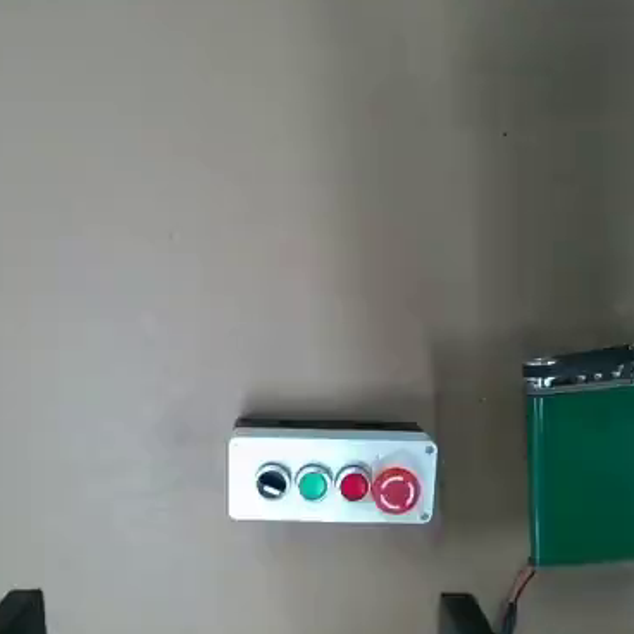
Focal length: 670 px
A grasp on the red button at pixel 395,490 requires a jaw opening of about 3.8 cm.
